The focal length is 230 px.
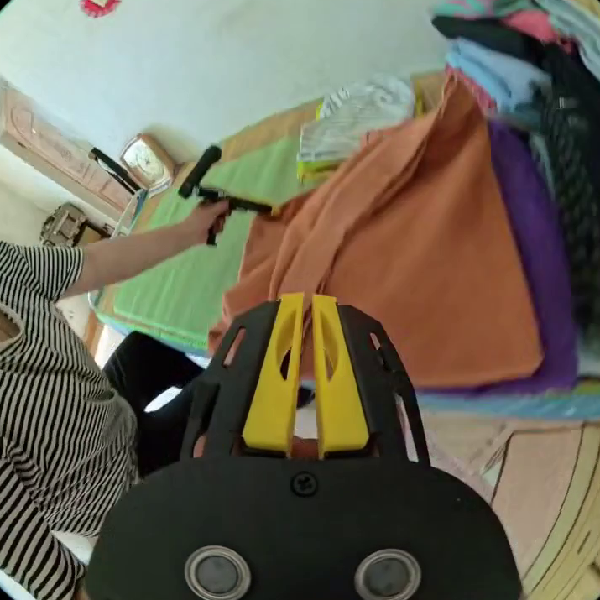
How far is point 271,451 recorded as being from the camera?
0.057 m

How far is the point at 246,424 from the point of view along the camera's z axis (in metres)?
0.063

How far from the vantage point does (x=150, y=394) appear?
63.7 centimetres

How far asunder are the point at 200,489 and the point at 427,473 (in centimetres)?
5.4

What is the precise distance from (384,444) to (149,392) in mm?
814

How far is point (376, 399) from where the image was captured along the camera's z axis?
0.068 m

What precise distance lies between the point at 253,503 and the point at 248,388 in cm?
3.6

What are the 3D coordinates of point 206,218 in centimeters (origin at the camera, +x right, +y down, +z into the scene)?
(-19.9, -17.1, 45.7)

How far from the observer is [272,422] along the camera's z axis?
0.063 m

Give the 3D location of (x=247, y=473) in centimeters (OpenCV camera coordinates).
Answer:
(-1.2, 4.0, 4.6)

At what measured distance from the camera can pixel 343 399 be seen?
0.230 ft

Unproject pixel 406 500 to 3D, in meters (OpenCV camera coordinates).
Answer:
(0.024, 0.046, 0.038)

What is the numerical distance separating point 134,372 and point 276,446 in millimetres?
788

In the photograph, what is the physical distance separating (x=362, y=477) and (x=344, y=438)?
0.051ft

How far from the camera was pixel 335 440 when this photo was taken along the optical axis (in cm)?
5.9

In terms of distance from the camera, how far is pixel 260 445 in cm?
5.8

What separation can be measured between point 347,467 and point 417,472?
1.8cm

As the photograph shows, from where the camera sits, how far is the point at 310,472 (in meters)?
0.046
